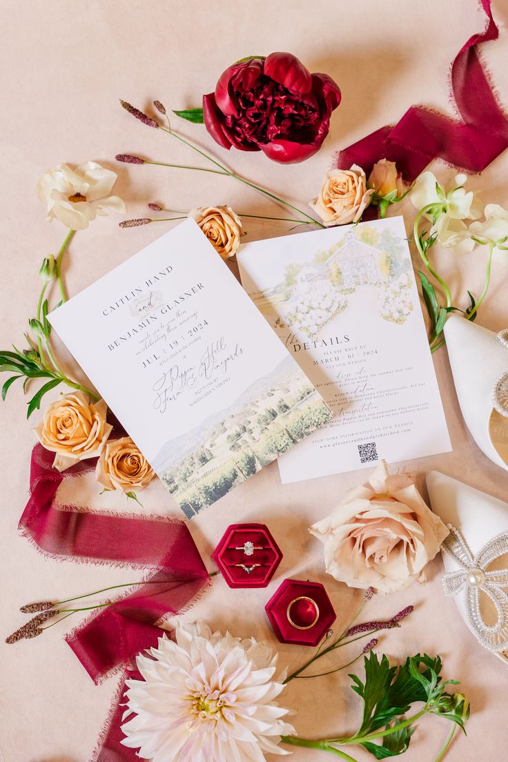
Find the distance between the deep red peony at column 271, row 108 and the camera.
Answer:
approximately 49.7 cm
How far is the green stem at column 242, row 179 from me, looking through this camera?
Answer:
approximately 54.0 cm
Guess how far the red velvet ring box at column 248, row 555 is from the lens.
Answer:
approximately 51.5 cm
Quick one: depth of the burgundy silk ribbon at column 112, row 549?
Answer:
approximately 52.8 cm
